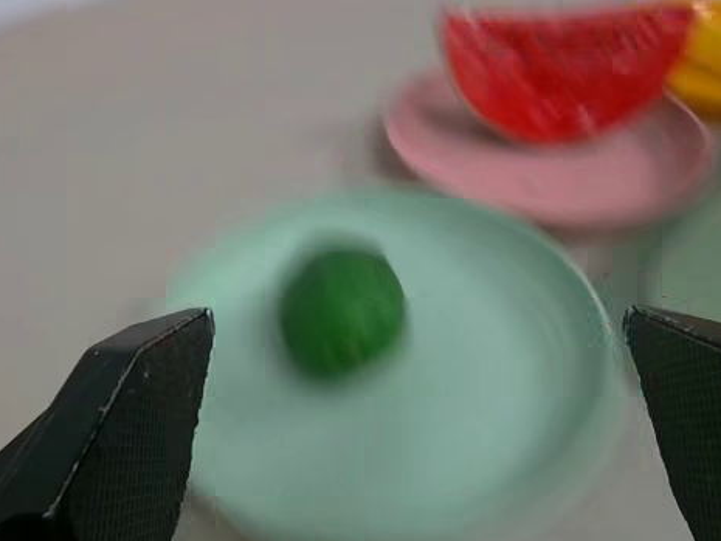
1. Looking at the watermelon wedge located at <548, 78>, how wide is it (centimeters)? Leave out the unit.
7
